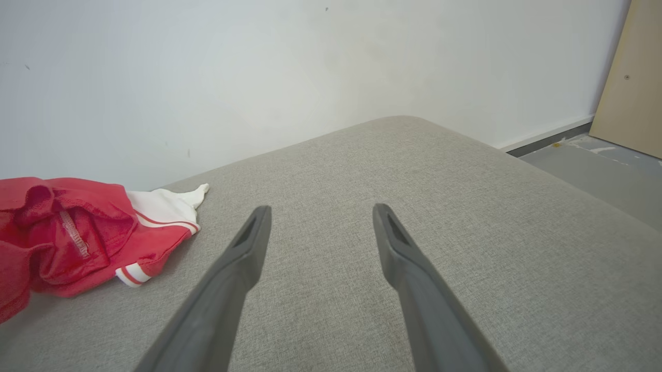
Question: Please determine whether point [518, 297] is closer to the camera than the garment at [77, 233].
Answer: Yes.

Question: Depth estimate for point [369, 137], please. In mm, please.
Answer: Roughly 416 millimeters.

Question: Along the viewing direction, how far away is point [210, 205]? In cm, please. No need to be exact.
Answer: Roughly 32 centimeters.

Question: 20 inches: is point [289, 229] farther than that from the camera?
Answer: No.

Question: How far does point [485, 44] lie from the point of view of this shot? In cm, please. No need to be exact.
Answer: Roughly 62 centimeters.

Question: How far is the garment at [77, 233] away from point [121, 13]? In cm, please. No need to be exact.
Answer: Roughly 45 centimeters.

